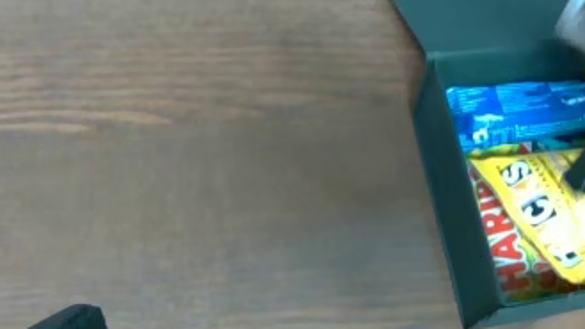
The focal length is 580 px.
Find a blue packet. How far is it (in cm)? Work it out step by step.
Position in the image: (514, 112)
Endpoints: (539, 83), (543, 138)
Size in the image = sqrt((543 - 539)^2 + (138 - 83)^2) = 55 px
Physical size: about 4.4 cm
Distance = focal length * physical size / size in the image = 580 * 4.4 / 55 = 46.4 cm
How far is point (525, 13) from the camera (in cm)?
44.2
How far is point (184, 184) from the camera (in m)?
0.438
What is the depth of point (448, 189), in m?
0.415
